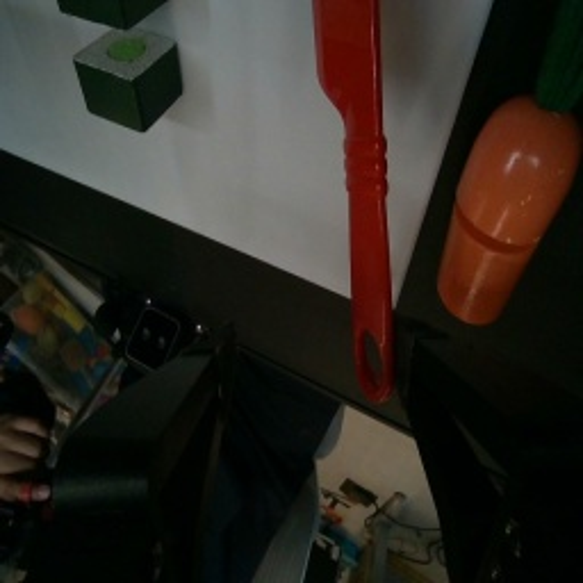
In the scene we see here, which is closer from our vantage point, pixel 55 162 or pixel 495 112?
pixel 495 112

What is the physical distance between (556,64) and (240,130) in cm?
14.2

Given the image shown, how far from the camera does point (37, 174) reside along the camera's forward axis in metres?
0.305

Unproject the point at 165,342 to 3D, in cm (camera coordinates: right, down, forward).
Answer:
(-12.2, 3.5, 33.5)

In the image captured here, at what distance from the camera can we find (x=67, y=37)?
0.687 feet

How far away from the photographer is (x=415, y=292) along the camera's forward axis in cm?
20.9

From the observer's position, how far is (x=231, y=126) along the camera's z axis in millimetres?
197

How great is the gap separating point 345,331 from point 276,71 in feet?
0.454

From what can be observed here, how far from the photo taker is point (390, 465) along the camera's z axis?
172.3 cm

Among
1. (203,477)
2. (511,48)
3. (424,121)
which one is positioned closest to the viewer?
(203,477)

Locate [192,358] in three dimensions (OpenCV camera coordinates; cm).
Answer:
(-3.2, 1.5, 11.1)

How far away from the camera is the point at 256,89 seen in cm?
17.9

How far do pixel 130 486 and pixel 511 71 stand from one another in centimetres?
15.8

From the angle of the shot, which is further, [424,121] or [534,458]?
[424,121]

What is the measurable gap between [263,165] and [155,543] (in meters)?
0.160

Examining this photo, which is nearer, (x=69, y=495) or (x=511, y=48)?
(x=69, y=495)

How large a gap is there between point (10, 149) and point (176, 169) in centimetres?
18.0

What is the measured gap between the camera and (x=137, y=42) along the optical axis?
17.5 centimetres

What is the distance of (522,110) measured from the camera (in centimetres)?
12.5

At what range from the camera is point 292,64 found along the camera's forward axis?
0.540 ft

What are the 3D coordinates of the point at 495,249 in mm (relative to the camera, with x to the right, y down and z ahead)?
(82, -13, 143)

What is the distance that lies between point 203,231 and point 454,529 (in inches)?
8.21

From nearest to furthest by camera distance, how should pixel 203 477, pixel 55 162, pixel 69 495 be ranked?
pixel 69 495
pixel 203 477
pixel 55 162
